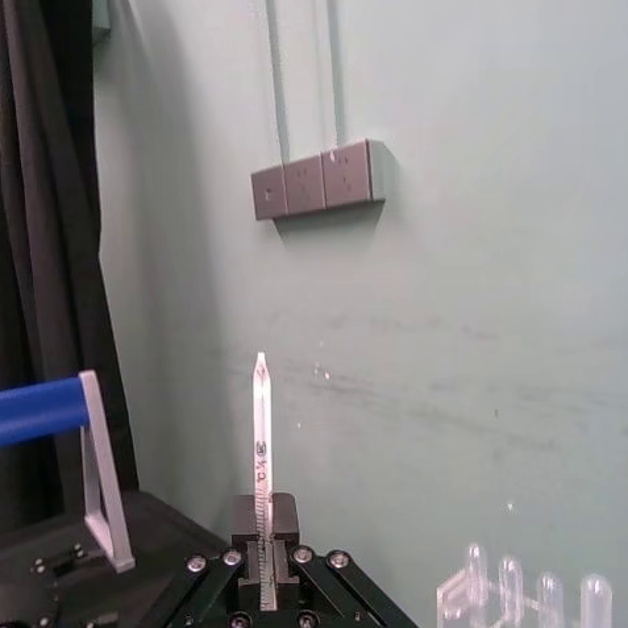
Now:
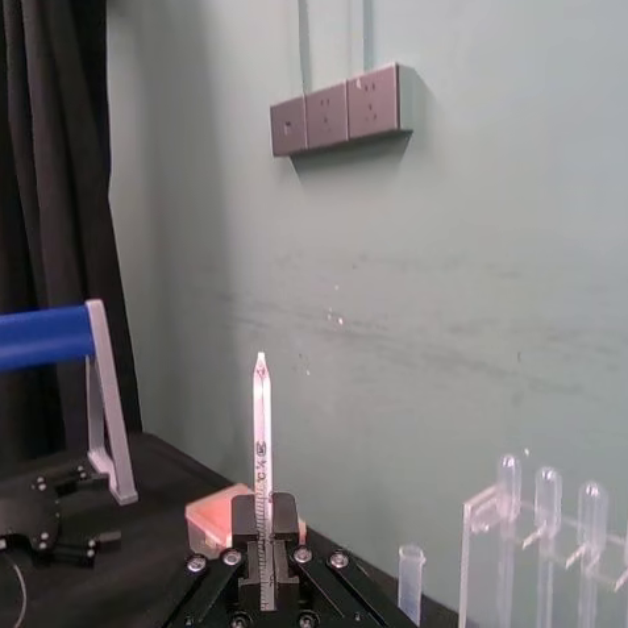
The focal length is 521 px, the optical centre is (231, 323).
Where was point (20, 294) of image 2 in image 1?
[15, 356]
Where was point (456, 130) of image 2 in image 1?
[425, 201]
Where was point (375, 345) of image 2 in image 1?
[361, 400]
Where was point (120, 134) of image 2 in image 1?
[109, 191]
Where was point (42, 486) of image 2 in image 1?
[41, 568]
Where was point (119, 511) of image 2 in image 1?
[116, 579]
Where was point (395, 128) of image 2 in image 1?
[368, 198]
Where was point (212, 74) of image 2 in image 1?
[196, 139]
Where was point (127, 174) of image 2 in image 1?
[117, 229]
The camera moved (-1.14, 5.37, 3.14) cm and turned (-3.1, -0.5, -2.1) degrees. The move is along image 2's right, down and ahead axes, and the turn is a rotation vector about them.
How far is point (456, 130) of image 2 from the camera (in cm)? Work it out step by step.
Match in image 1: (425, 201)
Lens distortion: small
Without the rotation = (425, 201) rotated by (3.1, 0.5, 2.1) degrees = (438, 178)
Parallax in y = 178 − 130 = 48 px
Pixels from centre = 178 − 323 = -145 px
Depth = (focal length × move down − pixels from centre × move ahead) ÷ parallax = (521 × 5.37 − (-145) × 3.14) ÷ 48 = (2797.77 − (-455.3)) ÷ 48 = 3253.07 ÷ 48 = 67.8 cm
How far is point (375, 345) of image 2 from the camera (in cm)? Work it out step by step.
Match in image 1: (361, 400)
Lens distortion: small
Without the rotation = (361, 400) rotated by (3.1, 0.5, 2.1) degrees = (363, 376)
Parallax in y = 376 − 345 = 31 px
Pixels from centre = 376 − 323 = 53 px
Depth = (focal length × move down − pixels from centre × move ahead) ÷ parallax = (521 × 5.37 − 53 × 3.14) ÷ 31 = (2797.77 − 166.42) ÷ 31 = 2631.35 ÷ 31 = 84.9 cm
